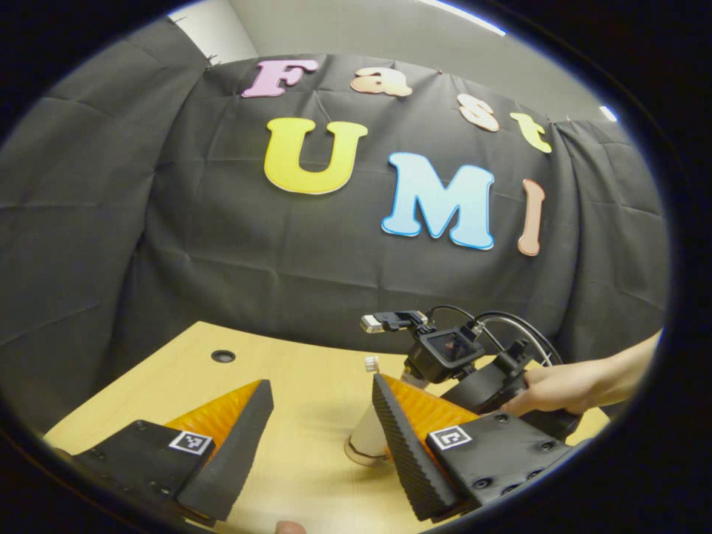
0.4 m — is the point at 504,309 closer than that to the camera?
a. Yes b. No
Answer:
b
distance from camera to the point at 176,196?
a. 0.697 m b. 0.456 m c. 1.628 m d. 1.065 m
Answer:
a
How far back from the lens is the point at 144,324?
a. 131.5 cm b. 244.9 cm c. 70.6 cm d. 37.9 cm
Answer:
c
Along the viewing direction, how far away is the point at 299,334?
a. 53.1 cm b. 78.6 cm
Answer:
b
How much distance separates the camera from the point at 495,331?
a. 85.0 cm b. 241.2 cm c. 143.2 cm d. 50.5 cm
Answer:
a
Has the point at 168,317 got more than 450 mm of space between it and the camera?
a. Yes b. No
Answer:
a
